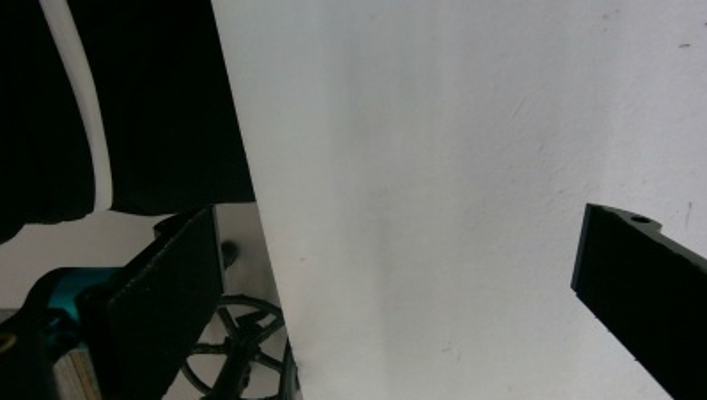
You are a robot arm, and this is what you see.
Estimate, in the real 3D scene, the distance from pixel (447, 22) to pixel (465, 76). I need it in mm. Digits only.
28
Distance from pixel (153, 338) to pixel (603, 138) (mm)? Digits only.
218
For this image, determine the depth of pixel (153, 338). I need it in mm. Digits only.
67
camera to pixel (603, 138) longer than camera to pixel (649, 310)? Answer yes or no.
Yes.
